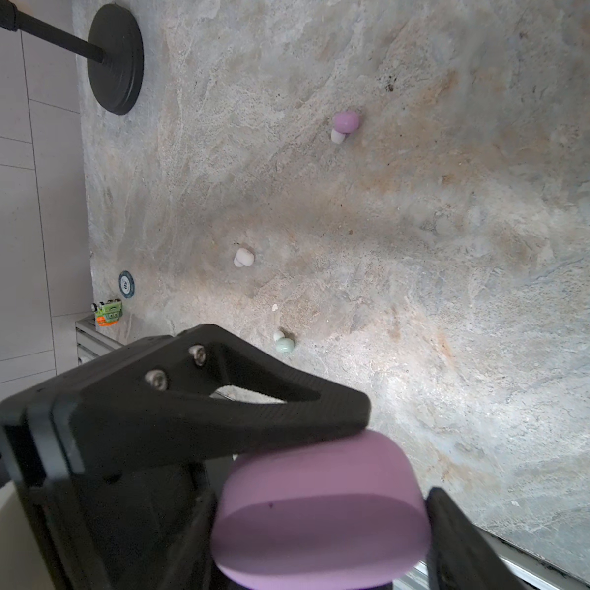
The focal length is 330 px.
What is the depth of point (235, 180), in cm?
36.9
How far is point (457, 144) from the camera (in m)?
0.244
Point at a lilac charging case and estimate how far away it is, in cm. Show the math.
Position in the image: (322, 521)
Edges: (211, 541), (422, 497)
Size in the image = sqrt((422 - 211)**2 + (541 - 497)**2) = 216 px
Physical size ~ 5.5 cm
Depth = focal length * physical size / size in the image = 330 * 5.5 / 216 = 8.4 cm
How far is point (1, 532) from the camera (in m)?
0.089
